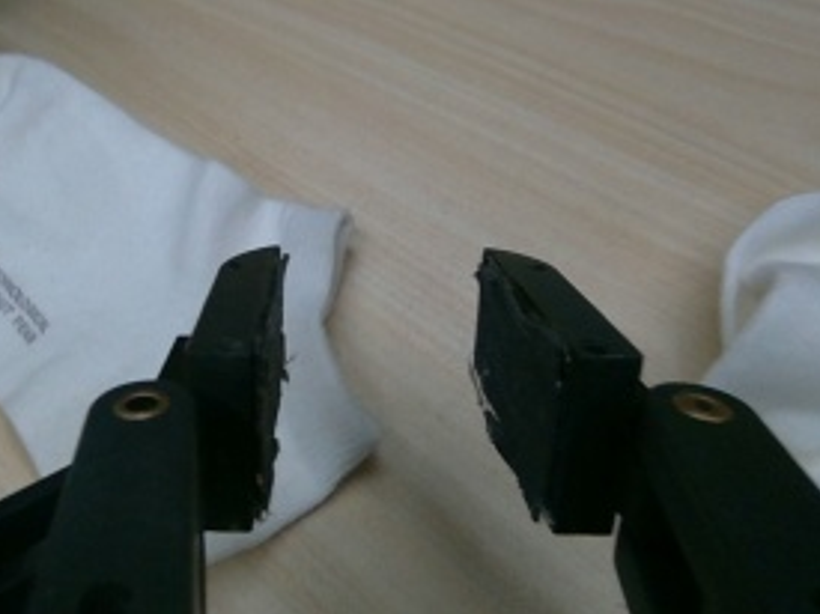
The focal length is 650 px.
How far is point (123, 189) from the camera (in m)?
0.18
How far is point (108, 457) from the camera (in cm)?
6.1
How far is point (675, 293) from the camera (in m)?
0.15
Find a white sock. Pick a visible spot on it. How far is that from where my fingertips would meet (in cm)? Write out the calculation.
Where the fingertips would meet: pixel (375, 296), depth ≈ 11.2 cm
White sock: pixel (46, 228), depth ≈ 17.9 cm
Ahead = object depth − fingertip depth = 17.9 − 11.2 = 6.7 cm
Right of the fingertips ≈ -8.6 cm
Down from the fingertips ≈ -1.5 cm
Distance = √(ahead² + right² + down²) = √(6.7² + (-8.6)² + (-1.5)²) = 11.0 cm
